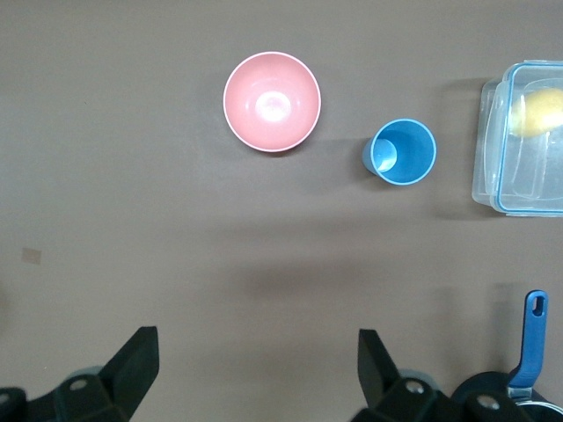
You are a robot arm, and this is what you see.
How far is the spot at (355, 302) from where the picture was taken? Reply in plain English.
From the look of it, the spot at (355, 302) is 558 millimetres from the camera.
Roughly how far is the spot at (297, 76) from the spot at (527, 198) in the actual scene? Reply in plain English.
As the crow flies, the spot at (297, 76) to the spot at (527, 198) is 386 millimetres.
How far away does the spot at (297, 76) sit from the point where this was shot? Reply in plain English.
The estimated depth of the spot at (297, 76) from the camera is 480 millimetres.
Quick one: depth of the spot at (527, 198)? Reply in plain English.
The distance from the camera to the spot at (527, 198) is 505 millimetres.
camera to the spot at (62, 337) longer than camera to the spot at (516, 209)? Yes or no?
yes
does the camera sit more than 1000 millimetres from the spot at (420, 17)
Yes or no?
no
